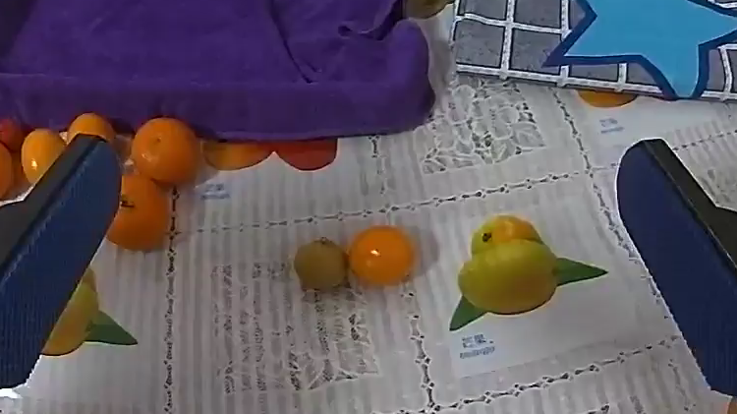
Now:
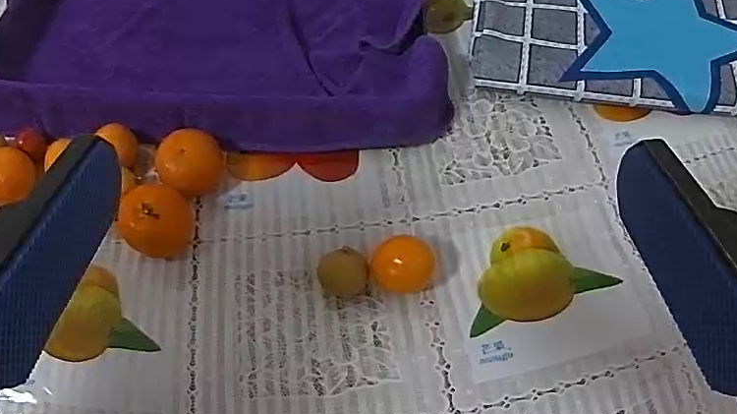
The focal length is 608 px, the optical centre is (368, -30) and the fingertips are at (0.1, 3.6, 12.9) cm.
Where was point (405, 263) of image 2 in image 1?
[382, 254]
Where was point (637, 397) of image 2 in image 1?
[622, 392]
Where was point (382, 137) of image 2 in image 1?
[363, 124]
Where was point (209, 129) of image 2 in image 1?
[186, 117]
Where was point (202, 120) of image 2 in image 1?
[180, 108]
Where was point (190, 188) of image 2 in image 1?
[166, 178]
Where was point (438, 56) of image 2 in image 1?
[419, 41]
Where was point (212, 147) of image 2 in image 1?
[188, 136]
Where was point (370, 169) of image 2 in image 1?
[350, 157]
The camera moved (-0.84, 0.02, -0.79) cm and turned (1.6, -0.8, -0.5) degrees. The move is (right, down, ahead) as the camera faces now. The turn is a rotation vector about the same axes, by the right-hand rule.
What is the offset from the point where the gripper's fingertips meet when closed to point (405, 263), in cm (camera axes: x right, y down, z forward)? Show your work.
Match in image 1: (382, 254)
Lens distortion: too large to triangulate
Depth ≈ 27.8 cm
Right of the camera ≈ 1.8 cm
Down from the camera ≈ 14.6 cm
Offset = (right, down, depth) − fingertips = (1.8, 14.6, 27.8) − (0.1, 3.6, 12.9) = (1.7, 11.0, 14.9) cm
If I closed now, would that point be between the fingertips? no
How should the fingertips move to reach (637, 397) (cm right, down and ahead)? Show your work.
Match in image 1: (622, 392)
Lens distortion: too large to triangulate
Depth ≈ 22.1 cm
Right of the camera ≈ 13.1 cm
Down from the camera ≈ 20.9 cm
Offset = (right, down, depth) − fingertips = (13.1, 20.9, 22.1) − (0.1, 3.6, 12.9) = (13.0, 17.3, 9.2) cm
If I closed now, would that point be between the fingertips? no
